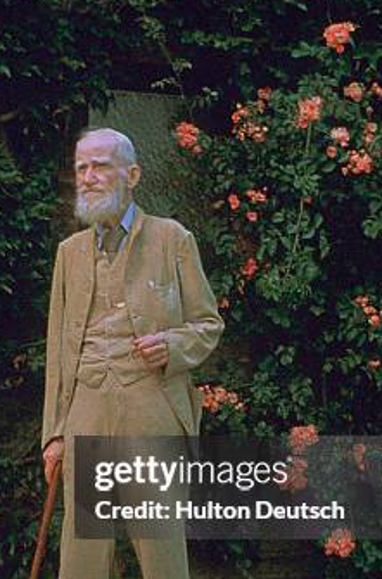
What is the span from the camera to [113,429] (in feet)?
15.0

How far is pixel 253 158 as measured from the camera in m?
5.98

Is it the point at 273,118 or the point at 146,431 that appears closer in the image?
the point at 146,431

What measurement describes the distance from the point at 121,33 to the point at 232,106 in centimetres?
68

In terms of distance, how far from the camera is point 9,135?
19.1ft

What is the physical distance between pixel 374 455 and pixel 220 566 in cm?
88

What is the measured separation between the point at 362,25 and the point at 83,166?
7.46 feet

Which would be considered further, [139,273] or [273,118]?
[273,118]

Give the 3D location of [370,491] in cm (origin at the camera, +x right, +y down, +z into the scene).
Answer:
(83, 94, 589)

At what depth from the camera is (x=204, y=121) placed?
6.28 metres

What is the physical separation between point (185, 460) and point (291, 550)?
1511mm

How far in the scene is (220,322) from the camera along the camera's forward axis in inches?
188

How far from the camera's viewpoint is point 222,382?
232 inches

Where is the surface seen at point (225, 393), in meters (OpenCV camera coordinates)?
(0.16, 0.47, 5.74)

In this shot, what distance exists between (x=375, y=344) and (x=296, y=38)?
5.13 feet

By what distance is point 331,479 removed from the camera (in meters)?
5.88

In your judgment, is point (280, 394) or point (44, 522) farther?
point (280, 394)

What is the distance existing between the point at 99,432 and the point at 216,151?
1.90 meters

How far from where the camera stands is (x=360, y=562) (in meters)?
5.74

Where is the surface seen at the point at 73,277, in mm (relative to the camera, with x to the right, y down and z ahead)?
(-443, -46, 4773)

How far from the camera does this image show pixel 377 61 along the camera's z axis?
622 cm
